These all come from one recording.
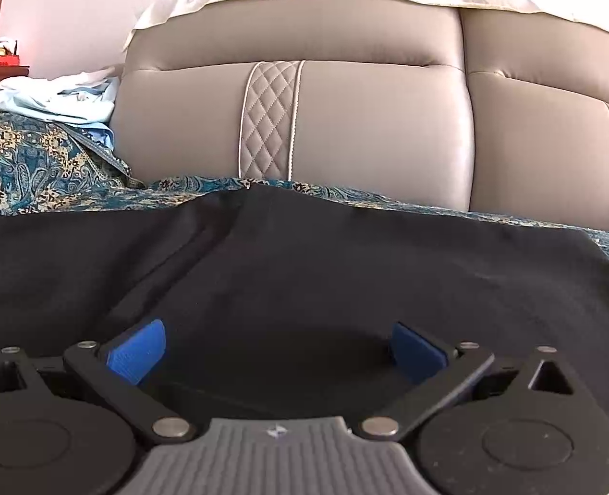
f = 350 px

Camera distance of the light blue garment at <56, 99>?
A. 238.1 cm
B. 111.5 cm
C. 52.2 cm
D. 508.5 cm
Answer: C. 52.2 cm
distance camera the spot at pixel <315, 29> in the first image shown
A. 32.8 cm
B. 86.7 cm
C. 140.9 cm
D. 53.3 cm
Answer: D. 53.3 cm
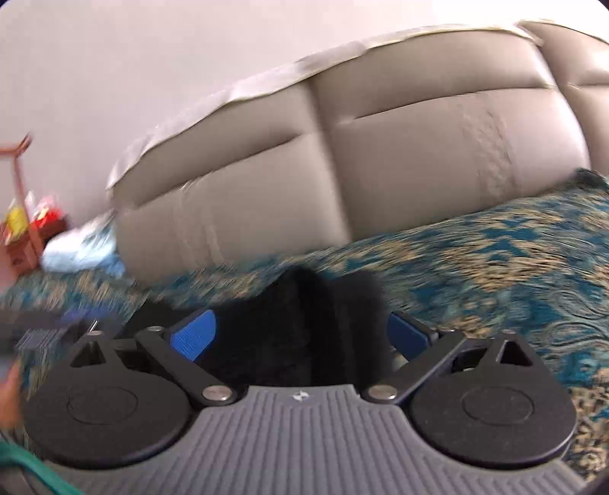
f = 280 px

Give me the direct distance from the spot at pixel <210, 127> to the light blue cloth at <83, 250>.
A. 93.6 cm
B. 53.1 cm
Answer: B. 53.1 cm
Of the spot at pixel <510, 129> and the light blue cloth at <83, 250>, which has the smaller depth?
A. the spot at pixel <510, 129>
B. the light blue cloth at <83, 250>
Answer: A. the spot at pixel <510, 129>
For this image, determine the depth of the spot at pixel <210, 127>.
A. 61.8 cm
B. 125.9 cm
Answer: A. 61.8 cm
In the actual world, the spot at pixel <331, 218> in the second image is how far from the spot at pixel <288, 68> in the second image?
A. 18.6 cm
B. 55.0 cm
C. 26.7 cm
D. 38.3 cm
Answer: D. 38.3 cm
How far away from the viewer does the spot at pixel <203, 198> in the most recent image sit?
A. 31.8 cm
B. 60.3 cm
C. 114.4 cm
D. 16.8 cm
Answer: B. 60.3 cm
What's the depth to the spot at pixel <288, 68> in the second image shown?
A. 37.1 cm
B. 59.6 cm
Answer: B. 59.6 cm
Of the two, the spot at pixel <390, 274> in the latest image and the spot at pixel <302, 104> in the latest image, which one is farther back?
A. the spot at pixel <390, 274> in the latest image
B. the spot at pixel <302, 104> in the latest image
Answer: B. the spot at pixel <302, 104> in the latest image
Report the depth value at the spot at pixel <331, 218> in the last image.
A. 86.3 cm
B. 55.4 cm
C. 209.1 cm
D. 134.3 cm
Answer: B. 55.4 cm
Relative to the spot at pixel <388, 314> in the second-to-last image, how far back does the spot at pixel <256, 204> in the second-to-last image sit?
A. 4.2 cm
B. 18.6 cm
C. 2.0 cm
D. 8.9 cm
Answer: D. 8.9 cm
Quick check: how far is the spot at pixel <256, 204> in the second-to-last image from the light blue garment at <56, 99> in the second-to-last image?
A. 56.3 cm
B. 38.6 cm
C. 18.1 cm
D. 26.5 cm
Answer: A. 56.3 cm
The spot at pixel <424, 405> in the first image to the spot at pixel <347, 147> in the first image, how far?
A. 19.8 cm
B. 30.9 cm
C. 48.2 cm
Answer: C. 48.2 cm
